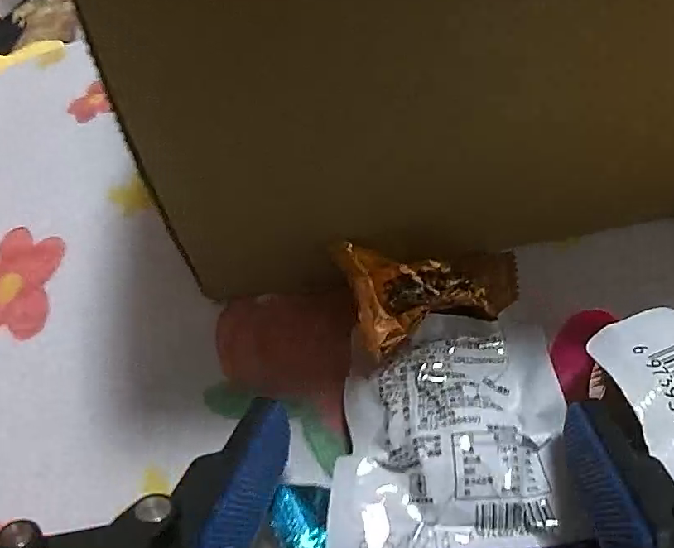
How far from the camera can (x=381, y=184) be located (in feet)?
0.41

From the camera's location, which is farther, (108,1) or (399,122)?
(399,122)

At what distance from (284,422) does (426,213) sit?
0.220 ft

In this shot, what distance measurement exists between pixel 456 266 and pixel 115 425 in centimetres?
11.9

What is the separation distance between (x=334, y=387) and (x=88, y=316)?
0.295 feet

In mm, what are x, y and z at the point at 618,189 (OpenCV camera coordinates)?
(89, -28, 142)

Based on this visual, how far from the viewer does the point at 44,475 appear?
0.435 feet

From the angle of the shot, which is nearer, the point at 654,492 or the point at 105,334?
the point at 654,492

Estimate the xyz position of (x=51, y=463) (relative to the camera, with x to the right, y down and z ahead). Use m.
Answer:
(-0.093, 0.058, 0.135)

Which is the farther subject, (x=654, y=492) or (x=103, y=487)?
(x=103, y=487)

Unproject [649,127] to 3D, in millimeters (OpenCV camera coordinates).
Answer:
(84, -41, 115)

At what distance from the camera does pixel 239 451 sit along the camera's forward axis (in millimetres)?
95

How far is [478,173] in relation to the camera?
0.12 meters

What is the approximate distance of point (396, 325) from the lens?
0.14 meters

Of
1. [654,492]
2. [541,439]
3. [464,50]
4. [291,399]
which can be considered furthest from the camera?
[291,399]

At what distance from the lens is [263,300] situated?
16.2 centimetres

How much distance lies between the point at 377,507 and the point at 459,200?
0.269 feet

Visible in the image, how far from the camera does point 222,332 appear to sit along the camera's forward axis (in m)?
0.16

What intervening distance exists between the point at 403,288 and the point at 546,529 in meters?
0.07

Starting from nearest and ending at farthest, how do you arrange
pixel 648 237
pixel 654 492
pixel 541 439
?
pixel 654 492, pixel 541 439, pixel 648 237

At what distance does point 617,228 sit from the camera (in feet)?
0.55

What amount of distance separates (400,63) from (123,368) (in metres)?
0.12

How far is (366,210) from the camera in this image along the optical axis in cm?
13.3
